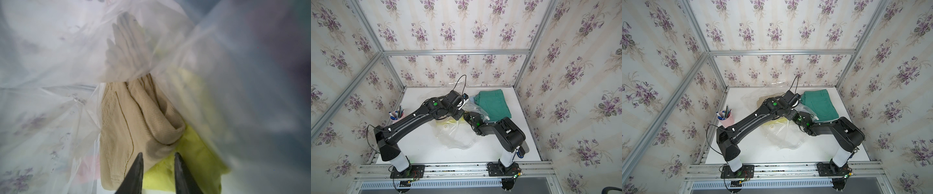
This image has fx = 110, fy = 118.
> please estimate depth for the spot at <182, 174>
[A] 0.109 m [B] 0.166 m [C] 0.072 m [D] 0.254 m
C
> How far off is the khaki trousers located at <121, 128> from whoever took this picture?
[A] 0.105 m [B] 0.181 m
B
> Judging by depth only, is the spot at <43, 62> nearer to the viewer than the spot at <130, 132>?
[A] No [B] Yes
A
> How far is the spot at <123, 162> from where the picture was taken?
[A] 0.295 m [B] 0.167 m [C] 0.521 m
B
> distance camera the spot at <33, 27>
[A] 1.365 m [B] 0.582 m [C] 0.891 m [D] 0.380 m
D
